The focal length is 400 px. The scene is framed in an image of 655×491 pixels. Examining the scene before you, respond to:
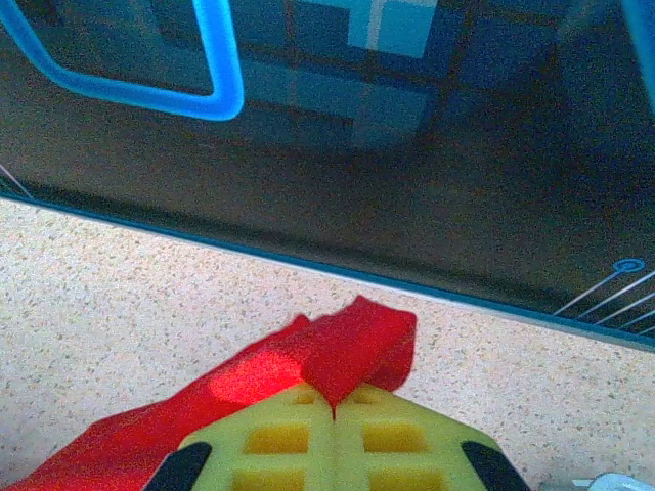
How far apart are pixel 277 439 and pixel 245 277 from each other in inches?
11.02

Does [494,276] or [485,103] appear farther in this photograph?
[494,276]

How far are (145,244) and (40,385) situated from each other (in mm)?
132

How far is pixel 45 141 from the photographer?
0.980ft

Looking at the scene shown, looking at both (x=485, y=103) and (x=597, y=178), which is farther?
(x=597, y=178)

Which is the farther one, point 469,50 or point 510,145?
point 510,145

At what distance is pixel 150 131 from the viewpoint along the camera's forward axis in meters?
0.261

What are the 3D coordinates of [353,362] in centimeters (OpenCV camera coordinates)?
(0.6, 2.5, 9.0)

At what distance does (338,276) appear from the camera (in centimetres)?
34.9

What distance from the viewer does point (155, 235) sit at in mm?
360

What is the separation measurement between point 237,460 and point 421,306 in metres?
0.294

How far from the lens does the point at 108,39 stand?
0.669ft

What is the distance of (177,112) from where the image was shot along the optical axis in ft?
0.785

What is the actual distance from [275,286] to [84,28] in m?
0.216

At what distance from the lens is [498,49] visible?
163 millimetres

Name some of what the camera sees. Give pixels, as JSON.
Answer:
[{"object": "t-shirt", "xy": [358, 343]}]

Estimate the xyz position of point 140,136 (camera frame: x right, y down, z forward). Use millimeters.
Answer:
(-127, -76, 268)

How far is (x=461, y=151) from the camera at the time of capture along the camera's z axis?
0.705 ft
